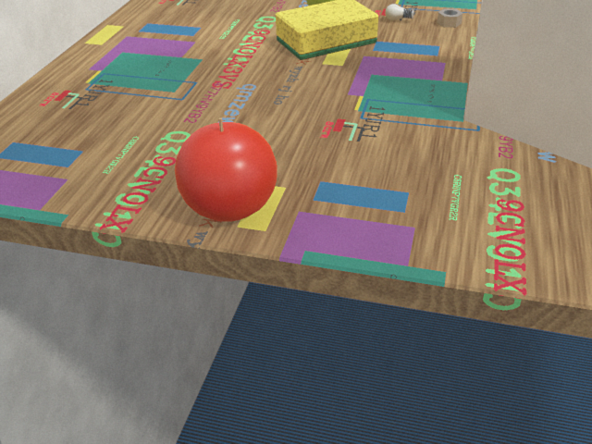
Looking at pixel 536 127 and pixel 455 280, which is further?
pixel 536 127

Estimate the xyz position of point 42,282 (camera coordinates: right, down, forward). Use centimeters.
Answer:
(-30.7, 7.3, 77.7)

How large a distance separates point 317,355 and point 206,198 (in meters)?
1.07

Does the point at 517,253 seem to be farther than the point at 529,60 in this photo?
No

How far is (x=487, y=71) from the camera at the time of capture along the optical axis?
1.853ft

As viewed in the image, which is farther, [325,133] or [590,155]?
[325,133]

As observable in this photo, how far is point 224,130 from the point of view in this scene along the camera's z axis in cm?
46.4

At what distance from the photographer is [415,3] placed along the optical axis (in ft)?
2.78

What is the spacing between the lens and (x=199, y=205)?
46.4 cm

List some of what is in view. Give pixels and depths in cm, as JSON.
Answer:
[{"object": "sponge", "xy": [326, 28], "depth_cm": 70.9}]

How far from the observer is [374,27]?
2.417 ft

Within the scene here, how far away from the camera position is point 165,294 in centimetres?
114.7

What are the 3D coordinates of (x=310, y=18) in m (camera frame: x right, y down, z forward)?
(0.016, -0.229, 0.725)

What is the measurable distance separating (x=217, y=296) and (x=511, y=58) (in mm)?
1010

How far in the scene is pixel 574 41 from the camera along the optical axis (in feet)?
1.63

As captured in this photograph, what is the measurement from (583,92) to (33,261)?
0.61 metres

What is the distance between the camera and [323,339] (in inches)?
59.38

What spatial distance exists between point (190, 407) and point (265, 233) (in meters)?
0.98
